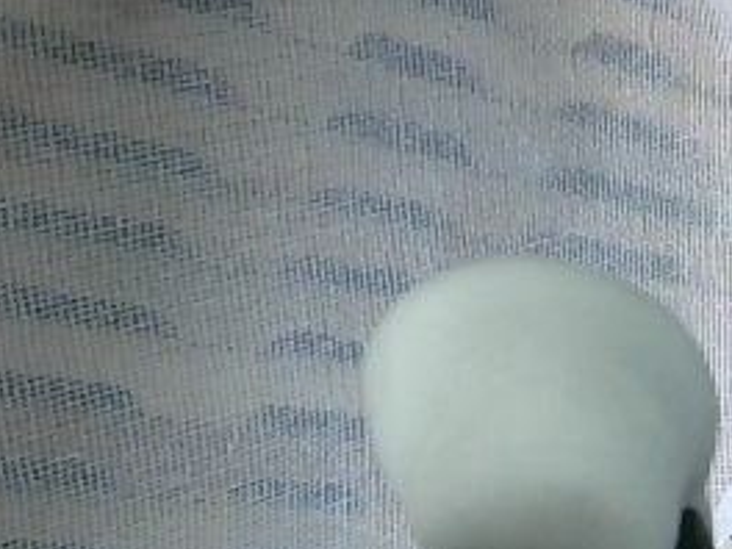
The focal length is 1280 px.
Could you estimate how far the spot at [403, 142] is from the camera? Somewhere near 9.9 inches.
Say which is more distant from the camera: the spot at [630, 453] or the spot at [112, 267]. The spot at [112, 267] lies farther out.
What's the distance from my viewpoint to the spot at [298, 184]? About 9.6 inches.
